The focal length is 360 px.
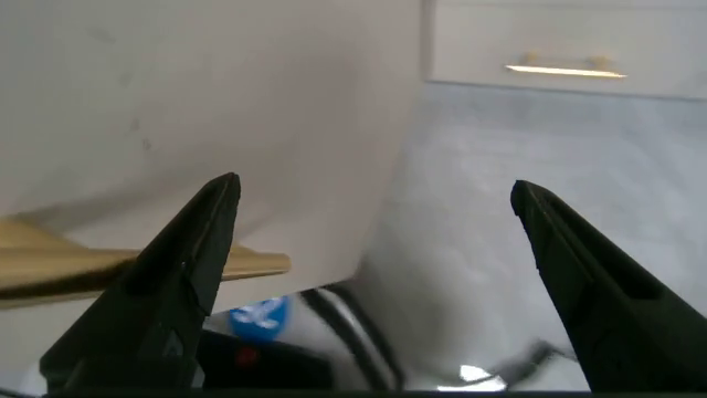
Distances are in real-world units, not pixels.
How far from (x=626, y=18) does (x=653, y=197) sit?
16.17 inches

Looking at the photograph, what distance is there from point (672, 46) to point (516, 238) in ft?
1.22

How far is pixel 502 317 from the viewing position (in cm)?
68.9

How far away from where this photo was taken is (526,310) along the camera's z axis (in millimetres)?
683

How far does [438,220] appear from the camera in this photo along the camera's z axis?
72.3 centimetres

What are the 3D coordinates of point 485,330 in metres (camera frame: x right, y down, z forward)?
(0.257, 0.254, 0.693)

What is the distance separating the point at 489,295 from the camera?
2.285ft

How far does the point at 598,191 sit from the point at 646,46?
303 millimetres

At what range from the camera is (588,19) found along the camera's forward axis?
1.560 feet

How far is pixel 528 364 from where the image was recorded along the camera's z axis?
67.8cm

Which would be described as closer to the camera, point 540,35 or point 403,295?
point 540,35

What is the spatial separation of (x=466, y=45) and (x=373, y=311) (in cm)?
52.1

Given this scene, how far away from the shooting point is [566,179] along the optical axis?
73.1 centimetres

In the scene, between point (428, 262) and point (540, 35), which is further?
point (428, 262)

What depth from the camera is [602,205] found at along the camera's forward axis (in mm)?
723

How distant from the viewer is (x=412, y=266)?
723mm

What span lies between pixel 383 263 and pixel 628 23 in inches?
21.18

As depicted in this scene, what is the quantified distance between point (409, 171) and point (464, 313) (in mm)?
299

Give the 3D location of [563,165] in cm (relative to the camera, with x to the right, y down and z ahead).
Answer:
(42.8, -6.5, 72.9)

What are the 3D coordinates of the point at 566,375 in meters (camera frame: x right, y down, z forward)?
(0.397, 0.329, 0.665)
